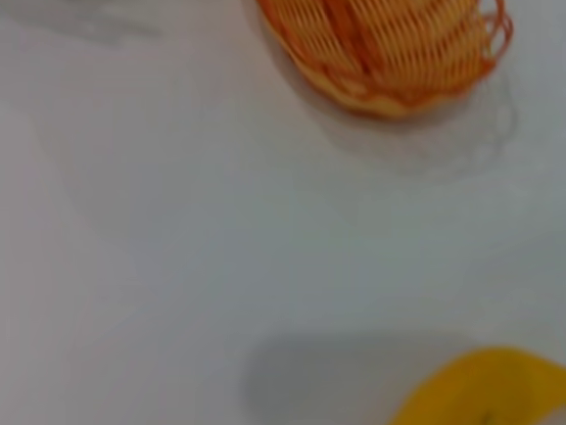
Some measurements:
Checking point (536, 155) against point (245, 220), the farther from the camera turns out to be point (536, 155).
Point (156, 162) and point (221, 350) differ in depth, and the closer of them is point (221, 350).
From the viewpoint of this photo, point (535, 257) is 29.2 centimetres away.
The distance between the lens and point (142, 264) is 25.8 centimetres.
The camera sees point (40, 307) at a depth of 24.5 centimetres.
